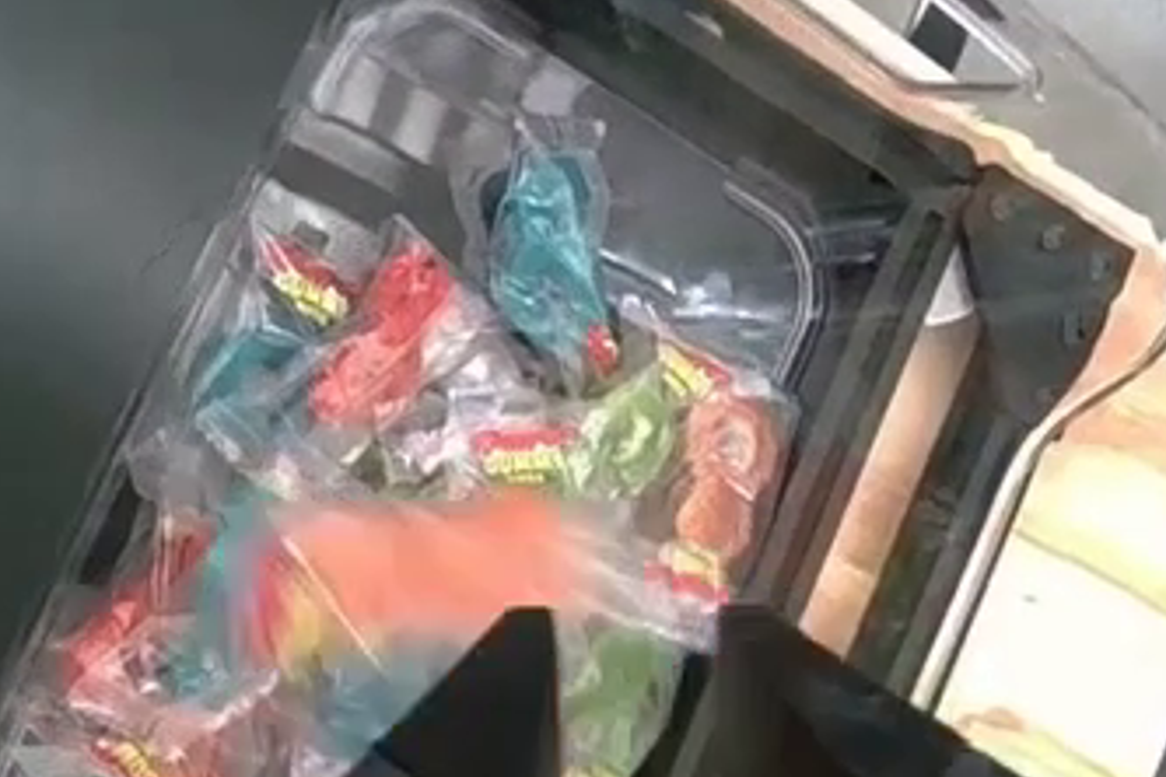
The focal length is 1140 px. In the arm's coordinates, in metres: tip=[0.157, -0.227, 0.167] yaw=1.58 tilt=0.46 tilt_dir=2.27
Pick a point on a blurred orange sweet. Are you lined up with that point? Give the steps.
Blurred orange sweet: at (432, 589)
Going straight down, the gripper lands at: (331, 506)
Gap right in the picture ≈ 0.022 m
Gap up in the picture ≈ -0.019 m
Picture right, in the arm's axes = (cos(yaw), sin(yaw)) = (cos(1.58), sin(1.58)) = (-0.009, 1.000)
Picture up, in the arm's axes = (-sin(yaw), cos(yaw)) = (-1.000, -0.009)
Move = gap right × picture right + gap up × picture up = 0.022 × (-0.009, 1.000) + (-0.019) × (-1.000, -0.009) = (0.019, 0.022) m
Target = tip + move = (0.157, -0.227) + (0.019, 0.022) = (0.176, -0.205) m
Length of the move = √(0.019² + 0.022²) = 0.029 m
Lined up (within 0.02 m)? 0.029 ≥ 0.02, so no
